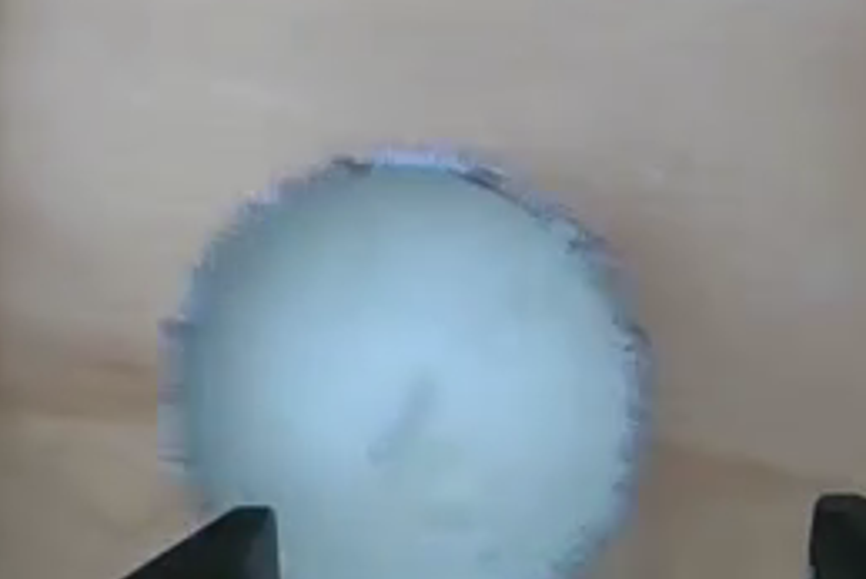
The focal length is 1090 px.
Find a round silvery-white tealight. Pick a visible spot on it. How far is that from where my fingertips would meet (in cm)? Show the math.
Where the fingertips would meet: pixel (533, 539), depth ≈ 11.0 cm
Round silvery-white tealight: pixel (409, 389), depth ≈ 13.3 cm
Ahead = object depth − fingertip depth = 13.3 − 11.0 = 2.3 cm
Right of the fingertips ≈ -1.3 cm
Down from the fingertips ≈ -1.4 cm
Distance = √(ahead² + right² + down²) = √(2.3² + (-1.3)² + (-1.4)²) = 3.0 cm
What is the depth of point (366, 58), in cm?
16.2
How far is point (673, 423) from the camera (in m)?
0.159
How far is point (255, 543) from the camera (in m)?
0.099
